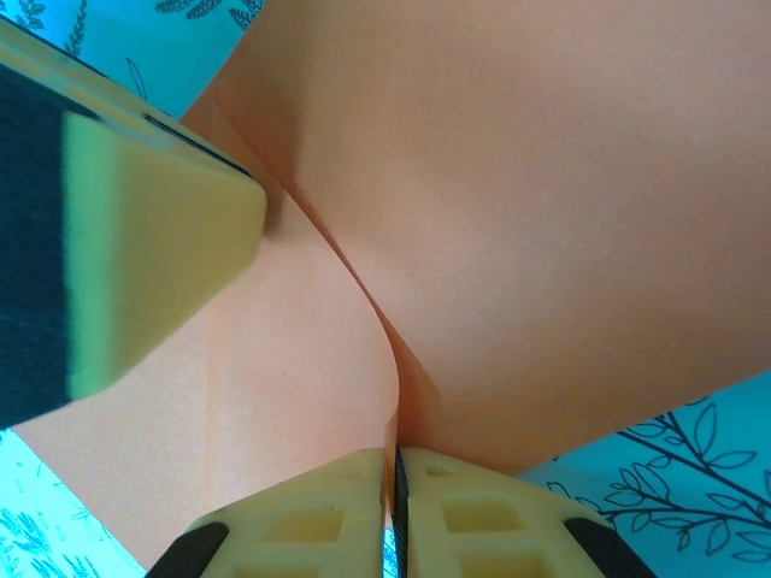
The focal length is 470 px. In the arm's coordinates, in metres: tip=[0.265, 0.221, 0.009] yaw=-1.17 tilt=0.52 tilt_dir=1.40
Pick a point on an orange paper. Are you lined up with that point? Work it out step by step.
Orange paper: pixel (518, 243)
Going straight down, the gripper lands at: (396, 466)
Gap right in the image ≈ 0.022 m
Gap up in the image ≈ 0.045 m
Image right, in the arm's axes = (cos(yaw), sin(yaw)) = (cos(-1.17), sin(-1.17)) = (0.390, -0.921)
Image up, in the arm's axes = (-sin(yaw), cos(yaw)) = (0.921, 0.390)
Move = gap right * image right + gap up * image up = 0.022 * (0.390, -0.921) + 0.045 * (0.921, 0.390) = (0.050, -0.003) m
Target = tip + move = (0.265, 0.221) + (0.050, -0.003) = (0.315, 0.218) m
Length of the move = sqrt(0.050^2 + (-0.003)^2) = 0.050 m
Lined up (within 0.02 m)? 0.050 >= 0.02, so no
